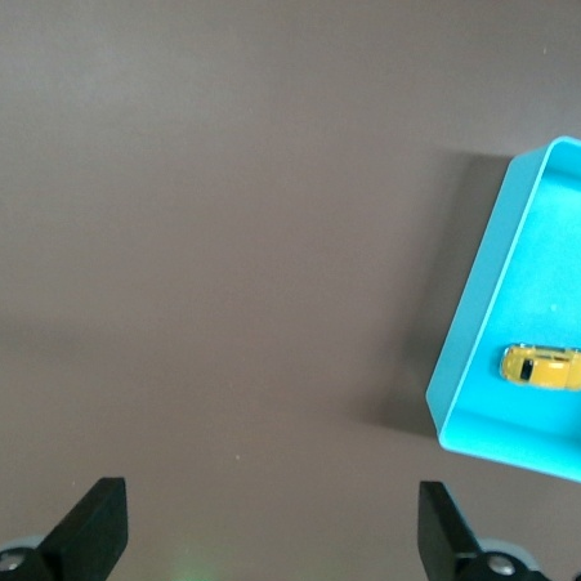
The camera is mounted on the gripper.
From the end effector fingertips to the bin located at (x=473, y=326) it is 36.8 centimeters.
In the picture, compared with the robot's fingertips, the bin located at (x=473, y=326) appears higher.
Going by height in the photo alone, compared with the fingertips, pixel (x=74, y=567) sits lower.
